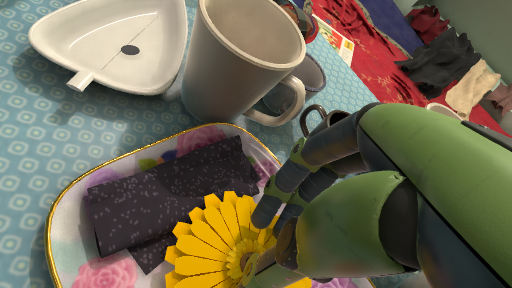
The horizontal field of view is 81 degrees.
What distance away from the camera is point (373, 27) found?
1147 mm

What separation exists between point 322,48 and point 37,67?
35.2 centimetres

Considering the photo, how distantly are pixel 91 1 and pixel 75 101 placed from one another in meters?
0.092

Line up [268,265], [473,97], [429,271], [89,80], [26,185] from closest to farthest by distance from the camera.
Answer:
1. [429,271]
2. [268,265]
3. [26,185]
4. [89,80]
5. [473,97]

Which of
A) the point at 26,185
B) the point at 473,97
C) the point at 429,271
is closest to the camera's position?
the point at 429,271

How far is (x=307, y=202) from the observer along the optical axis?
7.75 inches

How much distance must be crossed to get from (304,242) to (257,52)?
0.655 ft

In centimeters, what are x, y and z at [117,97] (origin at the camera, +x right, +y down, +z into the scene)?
(-11.0, -3.7, 24.0)

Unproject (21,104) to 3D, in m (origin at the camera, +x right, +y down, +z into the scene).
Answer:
(-0.157, -0.027, 0.203)

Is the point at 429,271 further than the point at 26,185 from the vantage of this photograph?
No

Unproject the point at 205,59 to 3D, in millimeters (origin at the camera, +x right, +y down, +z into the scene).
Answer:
(-34, -58, 206)

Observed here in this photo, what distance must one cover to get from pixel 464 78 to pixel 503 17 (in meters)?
0.386

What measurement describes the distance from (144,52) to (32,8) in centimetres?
9.0

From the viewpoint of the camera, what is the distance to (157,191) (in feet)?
0.657

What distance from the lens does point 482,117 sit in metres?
1.241

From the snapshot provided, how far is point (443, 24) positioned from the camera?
136.7 cm

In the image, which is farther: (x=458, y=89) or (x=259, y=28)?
(x=458, y=89)

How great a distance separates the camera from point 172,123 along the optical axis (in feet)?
0.827

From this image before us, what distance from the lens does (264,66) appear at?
0.194m

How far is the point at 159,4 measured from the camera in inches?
12.20

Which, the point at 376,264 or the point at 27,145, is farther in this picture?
the point at 27,145

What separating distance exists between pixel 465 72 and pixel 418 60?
0.362m

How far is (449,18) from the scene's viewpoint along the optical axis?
150.7 cm
